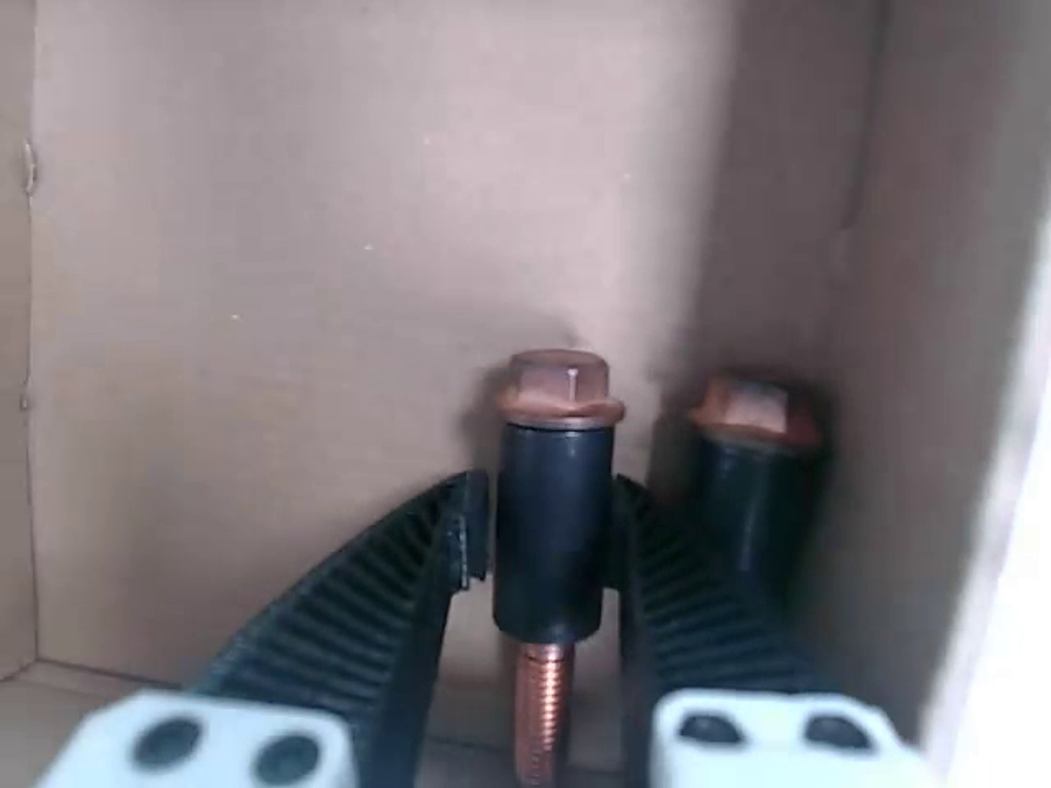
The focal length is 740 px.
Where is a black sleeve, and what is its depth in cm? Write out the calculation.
Pixel: (547, 567)
Edges: (549, 644), (557, 431)
Apparent size = √((557 - 549)² + (644 - 431)²) = 213 px
Physical size ≈ 3.5 cm
Distance = focal length × physical size / apparent size = 740 × 3.5 / 213 = 12.2 cm
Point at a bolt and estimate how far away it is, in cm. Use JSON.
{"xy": [557, 388], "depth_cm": 11.4}
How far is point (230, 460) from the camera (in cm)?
13.8
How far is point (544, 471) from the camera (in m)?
0.116
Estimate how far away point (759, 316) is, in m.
0.124
